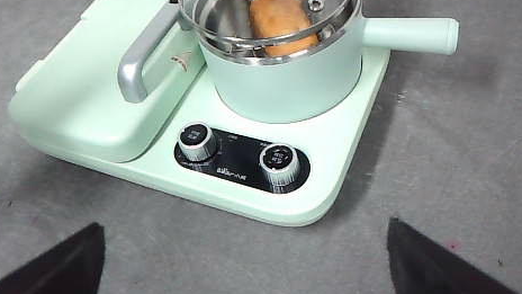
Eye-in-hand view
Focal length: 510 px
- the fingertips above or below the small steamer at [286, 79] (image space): Below.
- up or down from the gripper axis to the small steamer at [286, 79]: Down.
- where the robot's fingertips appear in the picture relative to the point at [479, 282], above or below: Above.
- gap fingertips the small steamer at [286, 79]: 32.0 centimetres.
